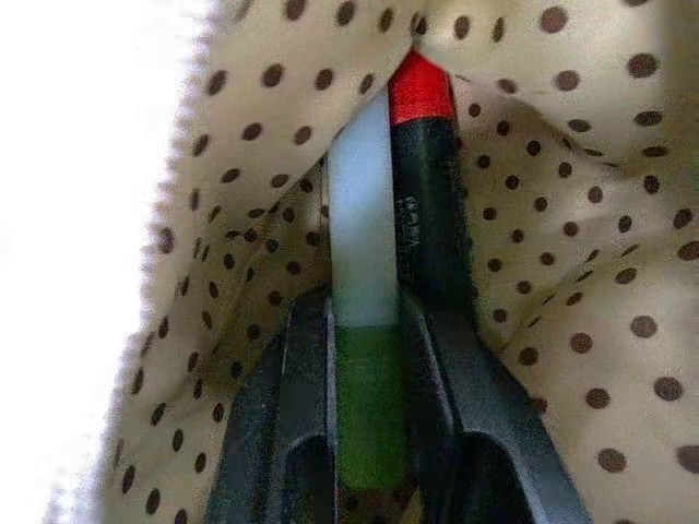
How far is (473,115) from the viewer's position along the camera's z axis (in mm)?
109

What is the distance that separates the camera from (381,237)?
0.303ft

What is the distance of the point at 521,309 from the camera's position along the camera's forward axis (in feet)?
0.34

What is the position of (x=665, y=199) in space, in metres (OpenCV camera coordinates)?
(0.066, -0.013, 0.087)

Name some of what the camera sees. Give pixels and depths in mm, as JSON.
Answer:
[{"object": "green-and-white marker", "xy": [365, 329], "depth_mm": 92}]

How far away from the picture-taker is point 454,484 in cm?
6.4

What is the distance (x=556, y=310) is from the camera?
0.09 meters

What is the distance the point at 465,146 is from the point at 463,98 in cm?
1.2

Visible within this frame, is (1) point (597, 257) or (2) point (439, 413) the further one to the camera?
(1) point (597, 257)

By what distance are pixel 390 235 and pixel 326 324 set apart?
2.7 centimetres

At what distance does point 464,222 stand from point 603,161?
34 millimetres

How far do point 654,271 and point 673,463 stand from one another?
3.4 centimetres

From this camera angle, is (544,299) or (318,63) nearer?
(318,63)

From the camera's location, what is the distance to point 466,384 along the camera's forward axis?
6.5 cm

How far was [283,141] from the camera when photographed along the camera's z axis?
0.08 metres

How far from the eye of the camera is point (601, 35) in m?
0.07

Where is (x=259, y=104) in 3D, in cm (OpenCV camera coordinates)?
(-1.3, -2.5, 6.7)
